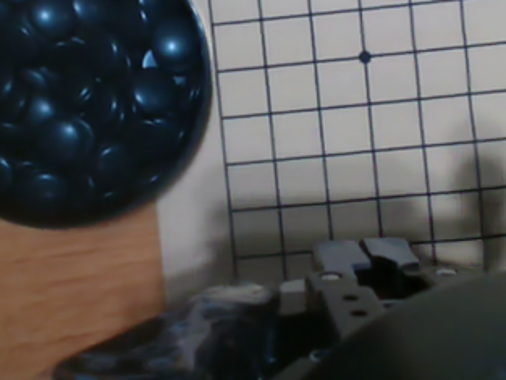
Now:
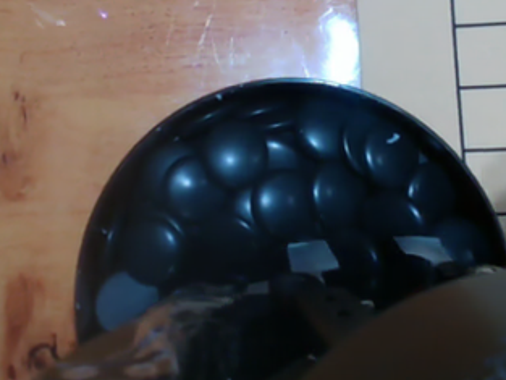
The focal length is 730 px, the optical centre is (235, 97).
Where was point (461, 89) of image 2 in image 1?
out of view
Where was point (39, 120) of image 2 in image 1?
out of view
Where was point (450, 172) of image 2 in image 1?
out of view
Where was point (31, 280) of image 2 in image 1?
out of view
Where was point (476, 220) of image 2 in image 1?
[185, 15]
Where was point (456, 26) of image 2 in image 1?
out of view
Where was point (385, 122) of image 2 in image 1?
out of view
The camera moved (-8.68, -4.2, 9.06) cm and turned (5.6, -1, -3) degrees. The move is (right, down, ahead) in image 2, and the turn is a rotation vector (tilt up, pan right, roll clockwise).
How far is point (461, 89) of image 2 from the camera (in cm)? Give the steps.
In image 1: out of view, so can't triangulate
Depth by eye ≈ 26.5 cm
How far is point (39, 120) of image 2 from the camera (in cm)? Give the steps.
In image 1: out of view, so can't triangulate
Depth by eye ≈ 27.1 cm
